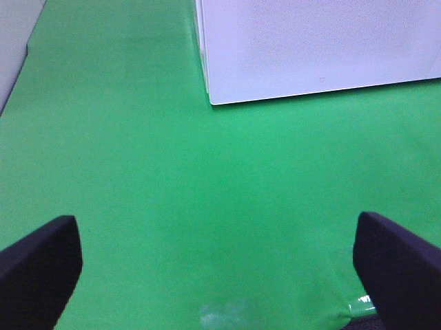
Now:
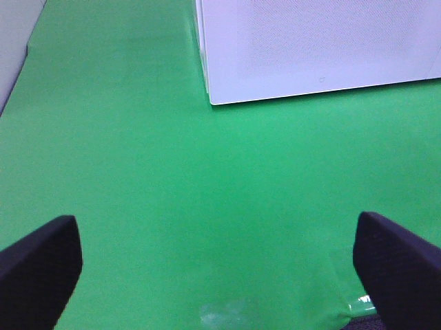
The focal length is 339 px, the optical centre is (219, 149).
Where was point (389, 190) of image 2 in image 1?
[389, 190]
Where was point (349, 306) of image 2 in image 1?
[349, 306]
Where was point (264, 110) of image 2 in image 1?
[264, 110]
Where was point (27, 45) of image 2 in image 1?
[27, 45]
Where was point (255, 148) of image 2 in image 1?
[255, 148]
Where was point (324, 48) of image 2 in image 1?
[324, 48]
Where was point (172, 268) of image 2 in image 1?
[172, 268]
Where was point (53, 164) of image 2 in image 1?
[53, 164]
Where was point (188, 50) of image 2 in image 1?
[188, 50]
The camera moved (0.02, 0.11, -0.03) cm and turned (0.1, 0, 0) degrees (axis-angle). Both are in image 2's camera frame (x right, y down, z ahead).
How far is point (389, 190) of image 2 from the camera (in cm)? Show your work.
Same point in image 1: (389, 190)
Lens distortion: small
Corrected for the turn = (389, 190) rotated by (-0.1, 0, 0) degrees = (389, 191)
Disparity in y = 191 - 190 = 1 px, too small to triangulate
Depth ~ 41.7 cm
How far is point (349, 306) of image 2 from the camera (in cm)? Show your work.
Same point in image 1: (349, 306)
Lens distortion: small
Corrected for the turn = (349, 306) rotated by (-0.1, 0, 0) degrees = (349, 307)
Disparity in y = 307 - 306 = 1 px, too small to triangulate
Depth ~ 33.1 cm
